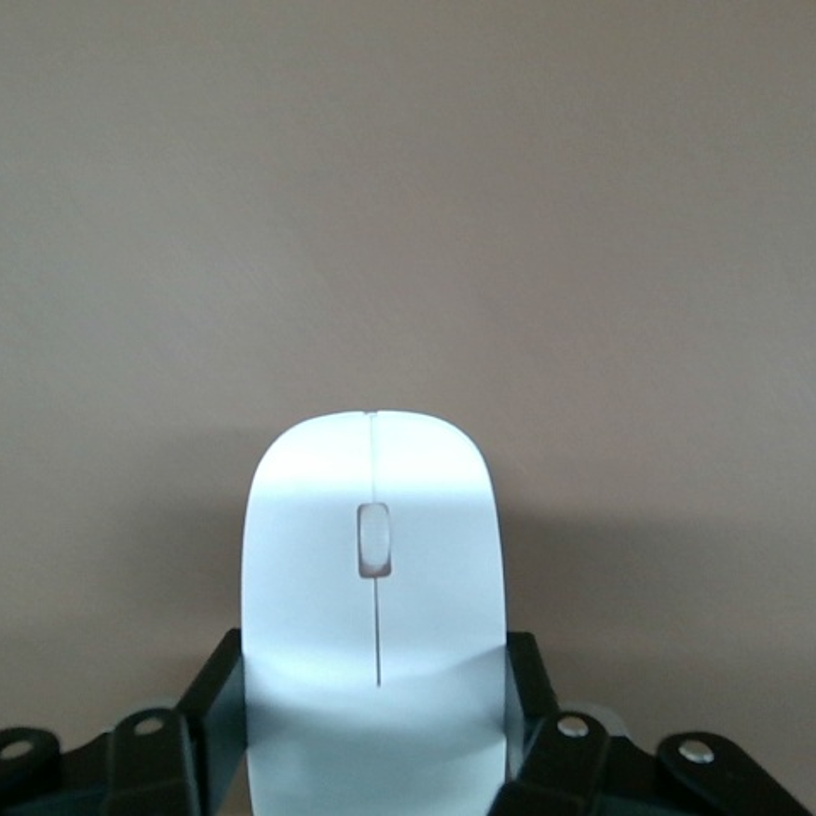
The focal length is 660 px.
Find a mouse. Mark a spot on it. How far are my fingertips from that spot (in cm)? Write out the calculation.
Where the fingertips would meet: pixel (378, 664), depth ≈ 16.4 cm
Mouse: pixel (374, 582), depth ≈ 14.4 cm
Ahead = object depth - fingertip depth = 14.4 - 16.4 = -2.0 cm
Right of the fingertips ≈ 0.0 cm
Down from the fingertips ≈ -2.6 cm
Distance = √(ahead² + right² + down²) = √((-2.0)² + 0.0² + (-2.6)²) = 3.3 cm
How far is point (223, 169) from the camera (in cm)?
19.8
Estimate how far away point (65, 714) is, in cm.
19.0
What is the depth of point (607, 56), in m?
0.212
